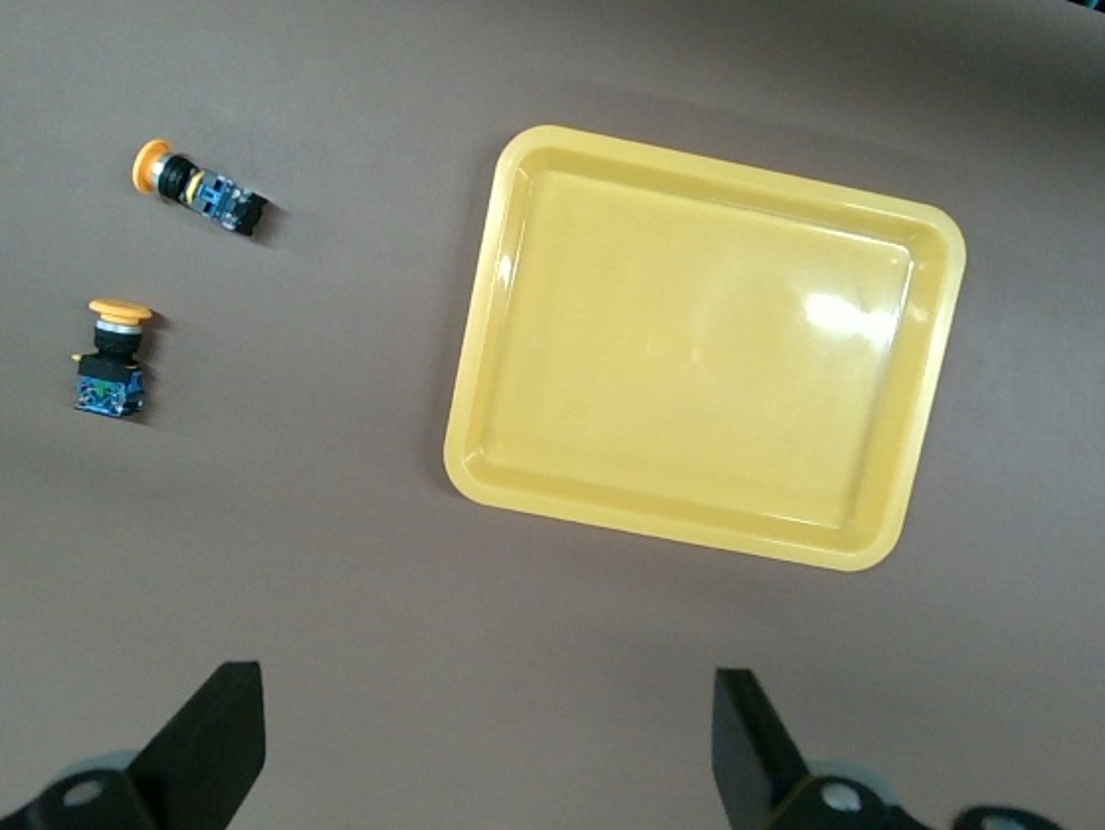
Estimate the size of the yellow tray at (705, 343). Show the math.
True size ≈ 32.9 cm
Edge pixels: (472, 305), (931, 397)
Size in pixels = √((931 − 472)² + (397 − 305)²) = 468 px
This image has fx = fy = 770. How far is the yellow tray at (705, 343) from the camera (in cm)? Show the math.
Depth = focal length × true size / size in pixels = 770 × 32.9 / 468 = 54.1 cm
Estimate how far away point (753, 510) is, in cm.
57.1
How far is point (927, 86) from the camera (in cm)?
54.5
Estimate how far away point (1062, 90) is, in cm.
54.6
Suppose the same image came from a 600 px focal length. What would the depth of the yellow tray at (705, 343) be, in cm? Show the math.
Depth = focal length × true size / size in pixels = 600 × 32.9 / 468 = 42.2 cm
